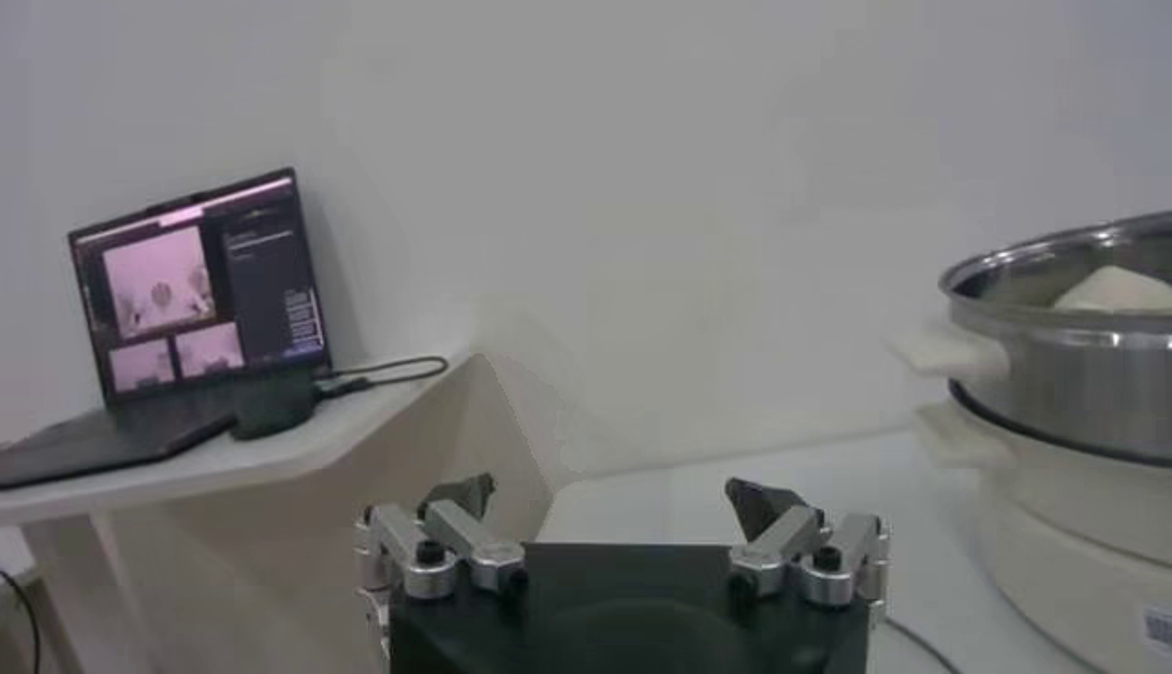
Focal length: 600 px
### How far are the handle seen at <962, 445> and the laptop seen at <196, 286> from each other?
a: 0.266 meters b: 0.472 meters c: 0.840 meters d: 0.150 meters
c

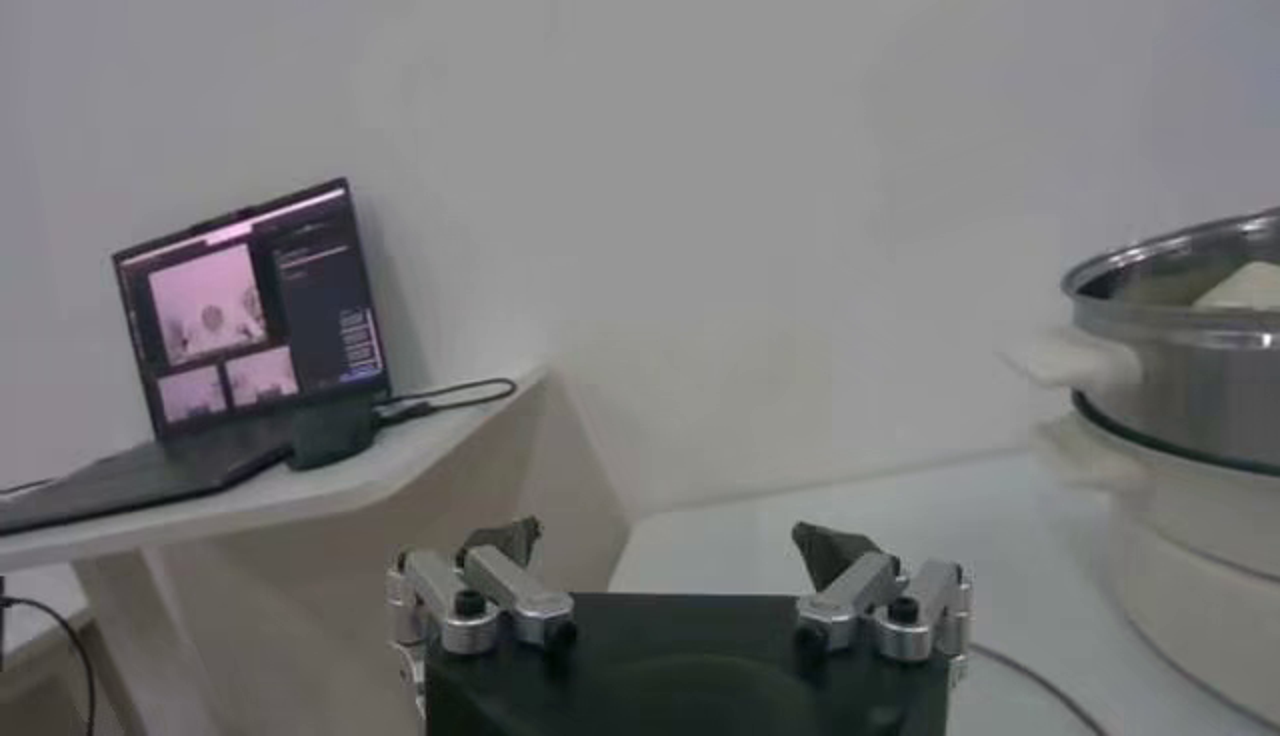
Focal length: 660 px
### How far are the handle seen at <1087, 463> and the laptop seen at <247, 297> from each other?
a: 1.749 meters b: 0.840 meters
b

